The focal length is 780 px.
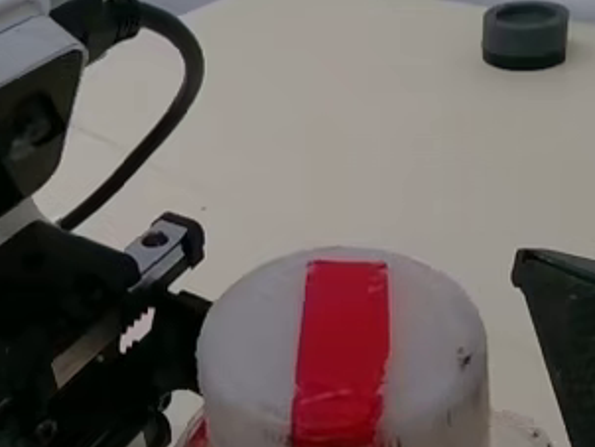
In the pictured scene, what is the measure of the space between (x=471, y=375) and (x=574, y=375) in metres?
0.011

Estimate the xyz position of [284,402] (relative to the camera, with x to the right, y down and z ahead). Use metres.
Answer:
(-0.002, 0.020, 0.089)

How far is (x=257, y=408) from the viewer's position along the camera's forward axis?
0.089 m

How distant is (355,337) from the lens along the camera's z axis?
9.5cm

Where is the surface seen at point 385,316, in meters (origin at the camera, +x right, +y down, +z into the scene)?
(0.010, 0.011, 0.098)

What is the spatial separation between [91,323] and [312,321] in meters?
0.074

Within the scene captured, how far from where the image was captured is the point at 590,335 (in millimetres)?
93

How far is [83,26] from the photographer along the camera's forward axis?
152mm

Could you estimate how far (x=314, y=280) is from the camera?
0.103 m

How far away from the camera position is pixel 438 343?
0.314 feet

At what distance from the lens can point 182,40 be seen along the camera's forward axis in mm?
198

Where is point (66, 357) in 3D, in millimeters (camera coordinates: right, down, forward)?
(-46, 27, 150)

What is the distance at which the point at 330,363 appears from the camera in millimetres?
92

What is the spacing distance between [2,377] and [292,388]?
77 mm

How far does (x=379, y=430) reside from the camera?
89 millimetres
